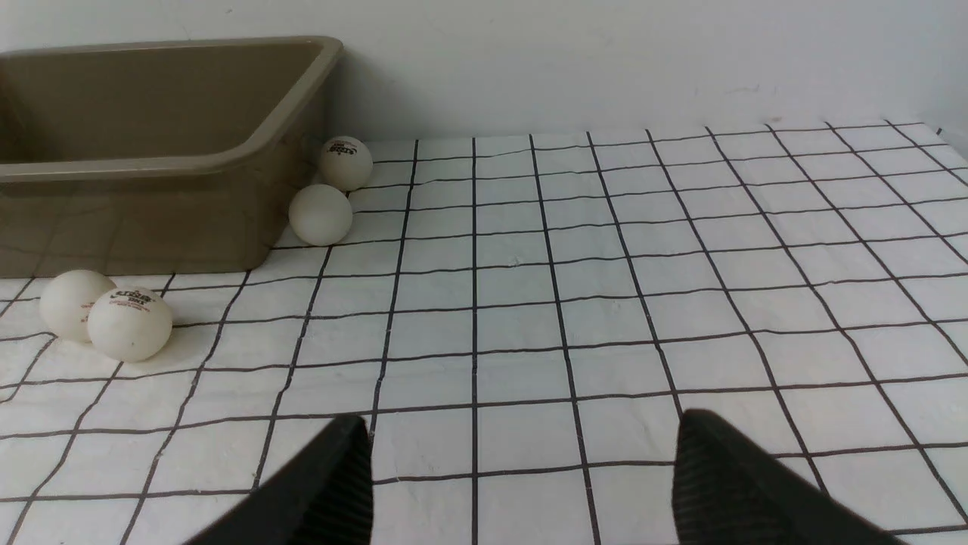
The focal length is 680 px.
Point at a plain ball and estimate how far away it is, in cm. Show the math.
Location: (72, 292)
Opposite edges: (57, 335), (87, 270)
Size in pixels = √((87 − 57)² + (335 − 270)²) = 72 px
Real size ≈ 3.8 cm
Depth = focal length × real size / size in pixels = 680 × 3.8 / 72 = 35.9 cm
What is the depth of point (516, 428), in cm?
31.9
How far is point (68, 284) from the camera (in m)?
0.38
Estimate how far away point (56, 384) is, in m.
0.36
